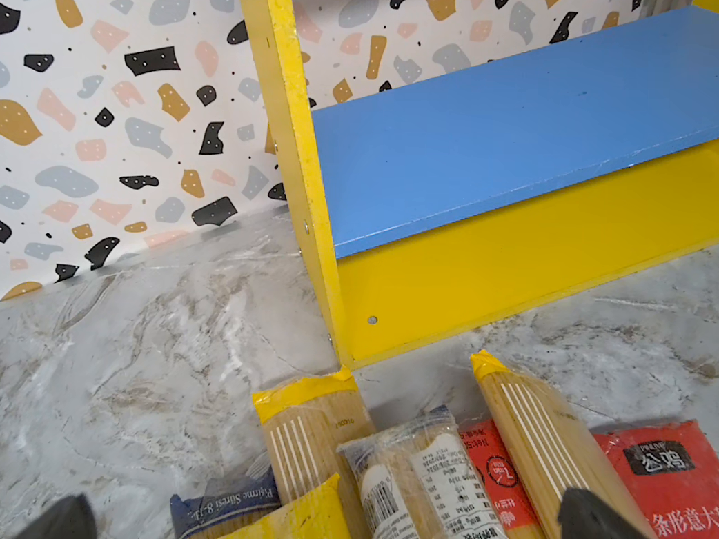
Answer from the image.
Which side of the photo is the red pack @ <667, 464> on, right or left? right
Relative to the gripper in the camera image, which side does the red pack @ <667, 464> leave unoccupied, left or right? left
